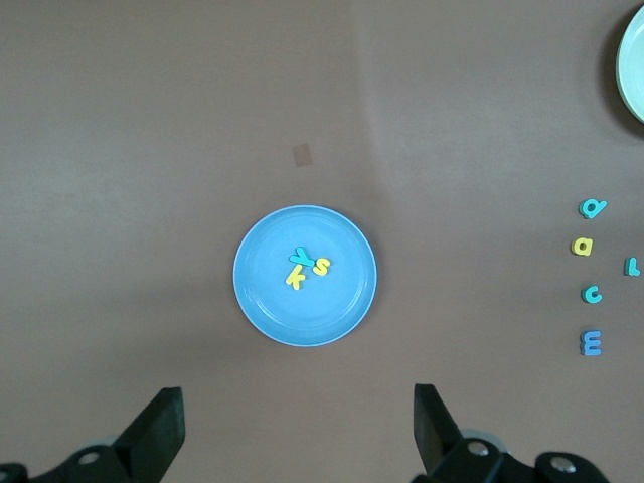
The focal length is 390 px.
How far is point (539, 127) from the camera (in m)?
0.54
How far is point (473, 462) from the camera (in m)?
0.10
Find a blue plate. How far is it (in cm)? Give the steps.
Pixel: (273, 303)
Edge pixels: (232, 276), (376, 276)
Size in the image = 376 - 232 = 144 px
Real size ~ 19.9 cm
Depth = focal length * real size / size in the image = 390 * 19.9 / 144 = 53.9 cm
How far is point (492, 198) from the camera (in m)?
0.55
